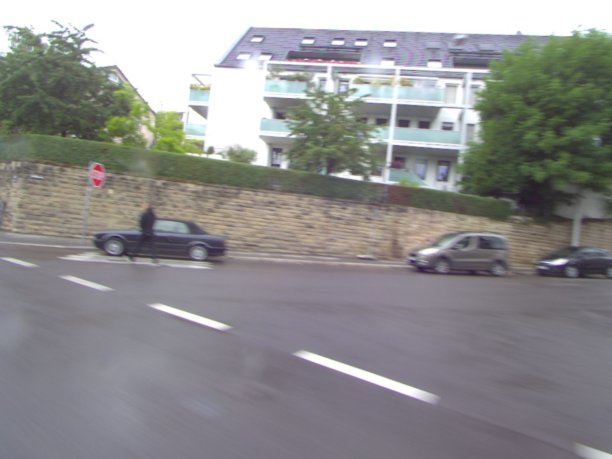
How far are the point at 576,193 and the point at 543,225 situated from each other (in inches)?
206

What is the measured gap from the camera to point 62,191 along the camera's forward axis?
1665cm

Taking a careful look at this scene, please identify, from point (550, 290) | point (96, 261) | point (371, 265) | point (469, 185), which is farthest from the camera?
point (469, 185)

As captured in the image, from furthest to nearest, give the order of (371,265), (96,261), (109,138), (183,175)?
(109,138)
(183,175)
(371,265)
(96,261)

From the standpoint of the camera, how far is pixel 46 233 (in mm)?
16446

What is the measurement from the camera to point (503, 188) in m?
21.4

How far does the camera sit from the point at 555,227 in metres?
22.0

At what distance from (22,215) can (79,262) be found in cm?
880

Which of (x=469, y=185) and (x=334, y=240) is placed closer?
(x=334, y=240)

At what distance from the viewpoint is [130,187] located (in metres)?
17.2

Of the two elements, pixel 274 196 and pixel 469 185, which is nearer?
pixel 274 196

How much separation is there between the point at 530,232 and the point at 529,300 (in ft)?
43.6

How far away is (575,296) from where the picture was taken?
11.3m

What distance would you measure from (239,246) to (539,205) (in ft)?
61.9

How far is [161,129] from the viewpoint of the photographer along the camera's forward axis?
19578mm

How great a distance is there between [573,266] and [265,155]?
78.2 ft

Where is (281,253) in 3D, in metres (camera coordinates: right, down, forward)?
(-1.17, 1.15, 18.40)

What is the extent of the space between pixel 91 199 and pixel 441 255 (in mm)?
14979

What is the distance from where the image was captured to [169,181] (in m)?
17.6

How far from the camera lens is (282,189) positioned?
19020mm

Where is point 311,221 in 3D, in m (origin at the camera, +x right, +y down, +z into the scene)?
(0.30, -0.38, 18.88)

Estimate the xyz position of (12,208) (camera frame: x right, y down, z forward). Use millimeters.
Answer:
(-12420, -837, 16683)

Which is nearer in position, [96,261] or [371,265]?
[96,261]
